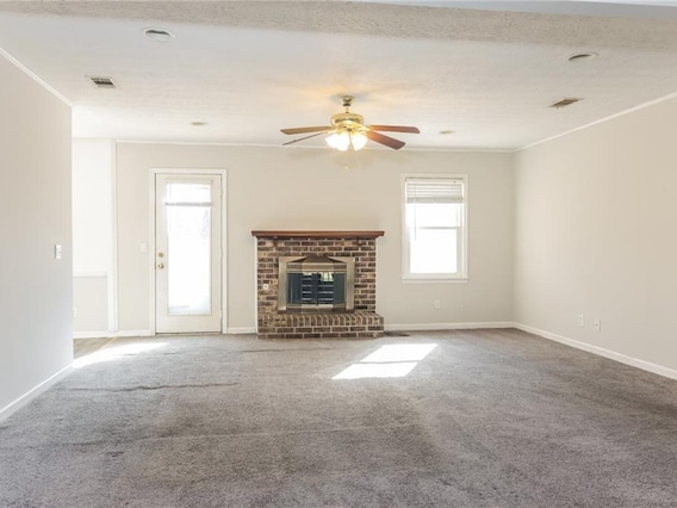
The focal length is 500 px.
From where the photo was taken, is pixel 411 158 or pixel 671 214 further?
pixel 411 158

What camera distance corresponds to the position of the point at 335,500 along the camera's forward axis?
2.23m

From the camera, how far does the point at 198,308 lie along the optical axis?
639 cm

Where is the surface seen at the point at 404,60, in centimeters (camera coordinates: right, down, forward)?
(46, -134, 347)

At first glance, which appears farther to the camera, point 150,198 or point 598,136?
point 150,198

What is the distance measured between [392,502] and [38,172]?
3.50 meters

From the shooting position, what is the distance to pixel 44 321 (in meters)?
3.98

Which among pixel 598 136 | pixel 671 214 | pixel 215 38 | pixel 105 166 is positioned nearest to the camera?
pixel 215 38

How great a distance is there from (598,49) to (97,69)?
11.4 feet

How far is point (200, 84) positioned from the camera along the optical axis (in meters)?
3.96

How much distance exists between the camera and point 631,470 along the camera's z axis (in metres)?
2.54

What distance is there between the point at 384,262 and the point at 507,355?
2131mm

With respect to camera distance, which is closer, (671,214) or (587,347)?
(671,214)

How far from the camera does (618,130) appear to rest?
4.97 m

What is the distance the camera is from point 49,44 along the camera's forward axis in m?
3.19

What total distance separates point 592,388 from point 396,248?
3222mm

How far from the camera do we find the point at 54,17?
2789mm

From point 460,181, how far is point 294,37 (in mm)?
4302

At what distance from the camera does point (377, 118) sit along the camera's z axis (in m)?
5.11

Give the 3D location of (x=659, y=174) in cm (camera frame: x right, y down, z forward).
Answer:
(283, -70, 445)

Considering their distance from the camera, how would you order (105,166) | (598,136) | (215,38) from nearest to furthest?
(215,38)
(598,136)
(105,166)

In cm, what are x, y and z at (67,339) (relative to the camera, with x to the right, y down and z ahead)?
(-243, 76, 446)

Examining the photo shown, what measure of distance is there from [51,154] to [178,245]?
2375 millimetres
